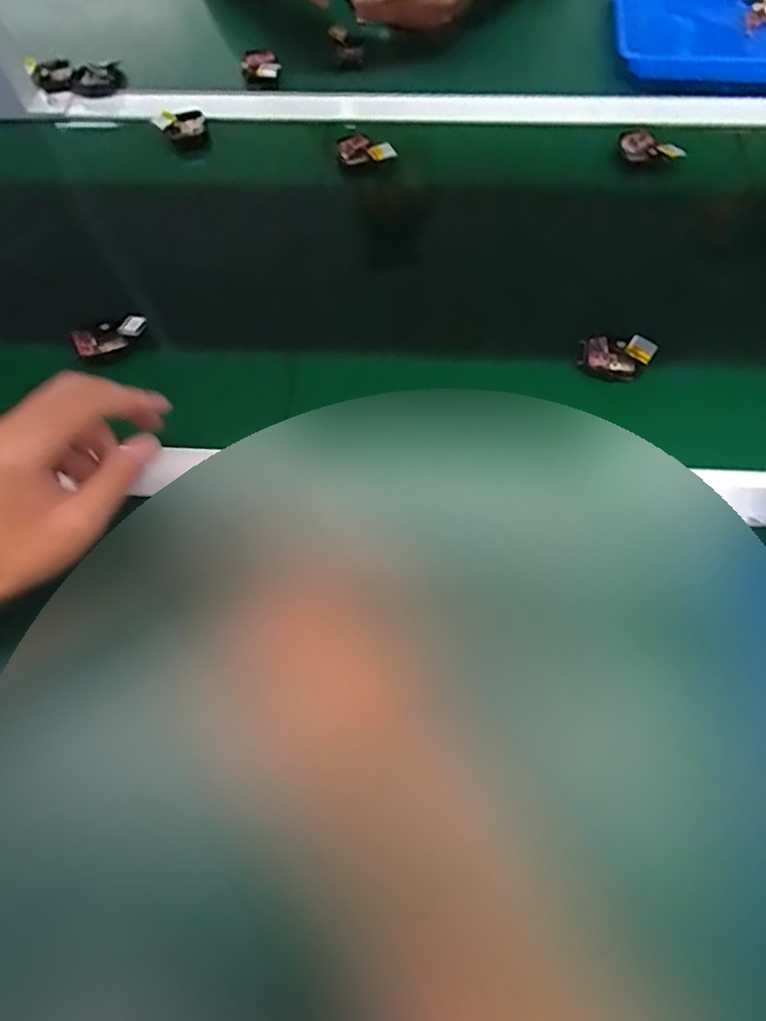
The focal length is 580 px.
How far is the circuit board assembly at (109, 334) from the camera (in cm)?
47.7
